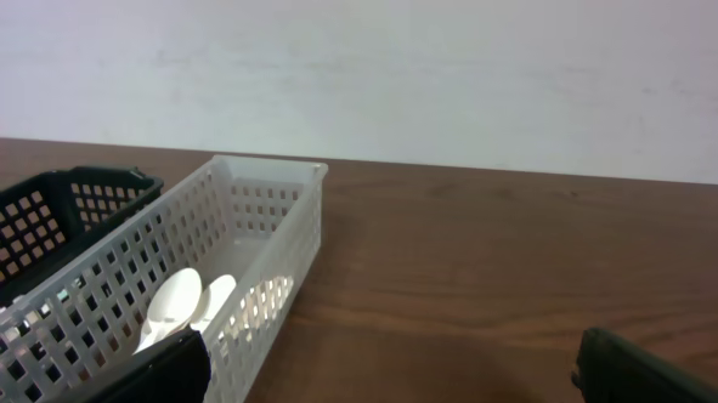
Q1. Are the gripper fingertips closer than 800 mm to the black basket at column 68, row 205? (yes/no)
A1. yes

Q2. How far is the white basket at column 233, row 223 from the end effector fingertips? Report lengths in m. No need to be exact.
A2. The separation between the fingertips and the white basket at column 233, row 223 measures 0.38 m.

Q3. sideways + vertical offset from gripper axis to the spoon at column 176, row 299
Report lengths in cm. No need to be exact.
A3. The in-plane displacement from the gripper axis to the spoon at column 176, row 299 amounts to 17 cm to the left and 12 cm down.

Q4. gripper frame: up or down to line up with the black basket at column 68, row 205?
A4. In gripper coordinates, pointing straight at the black basket at column 68, row 205 requires the gripper to move down.

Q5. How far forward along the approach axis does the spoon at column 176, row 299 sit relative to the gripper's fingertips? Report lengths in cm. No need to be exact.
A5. Projected onto the approach axis, the distance from the fingertips to the spoon at column 176, row 299 comes to 19 cm.

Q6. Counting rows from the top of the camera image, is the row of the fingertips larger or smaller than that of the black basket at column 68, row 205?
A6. The row number is larger for the fingertips.

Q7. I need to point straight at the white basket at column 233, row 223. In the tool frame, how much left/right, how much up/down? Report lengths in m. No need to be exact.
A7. In the tool frame, pointing the fingers straight at the white basket at column 233, row 223 calls for a shift of 0.17 m to the left and 0.12 m down.

